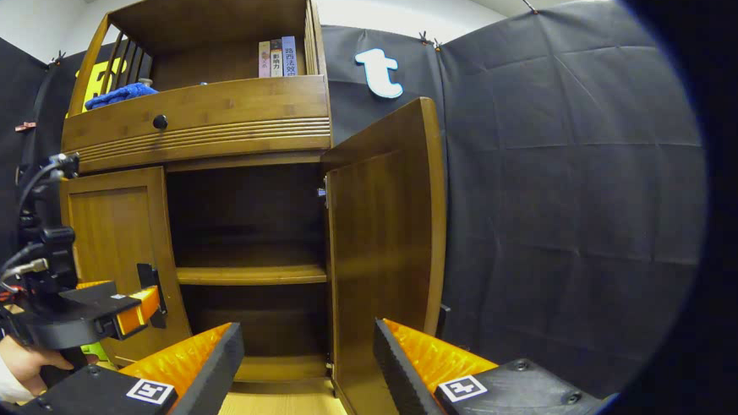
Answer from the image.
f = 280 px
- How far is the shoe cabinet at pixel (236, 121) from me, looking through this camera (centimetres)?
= 38.3
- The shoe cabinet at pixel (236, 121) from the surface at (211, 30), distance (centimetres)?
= 58.3
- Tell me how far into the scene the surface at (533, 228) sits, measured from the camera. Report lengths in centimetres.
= 83.8
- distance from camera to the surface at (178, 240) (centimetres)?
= 69.5
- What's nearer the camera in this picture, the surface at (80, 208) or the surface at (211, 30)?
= surface at (80, 208)
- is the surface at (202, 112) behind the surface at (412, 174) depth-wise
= yes
